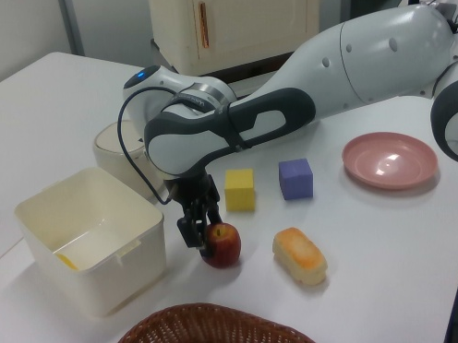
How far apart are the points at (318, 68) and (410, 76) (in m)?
0.107
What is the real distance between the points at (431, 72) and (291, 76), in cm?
16.2
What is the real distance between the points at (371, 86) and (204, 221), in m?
0.422
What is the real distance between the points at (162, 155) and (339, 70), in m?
0.264
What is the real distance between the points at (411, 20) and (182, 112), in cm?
31.9
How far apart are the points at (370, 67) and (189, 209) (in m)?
0.433
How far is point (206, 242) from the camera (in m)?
0.974
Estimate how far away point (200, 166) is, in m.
0.777
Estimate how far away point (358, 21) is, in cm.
67.9
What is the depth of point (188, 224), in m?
0.933
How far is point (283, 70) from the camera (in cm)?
71.0
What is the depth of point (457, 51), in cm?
64.6
